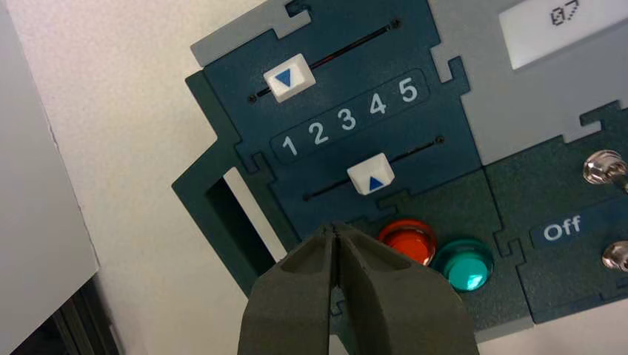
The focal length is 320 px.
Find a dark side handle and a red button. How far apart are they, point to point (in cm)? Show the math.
Dark side handle: pixel (245, 222), depth ≈ 19.5 cm
Red button: pixel (408, 241), depth ≈ 16.2 cm
Gap in the image plane ≈ 8.9 cm
Depth gap = 19.5 − 16.2 = 3.3 cm
Distance = √(gap in the image plane² + depth gap²) = √(8.9² + 3.3²) = 9.5 cm
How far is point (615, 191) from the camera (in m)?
0.156
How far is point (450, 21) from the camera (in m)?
0.134
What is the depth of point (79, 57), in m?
0.231
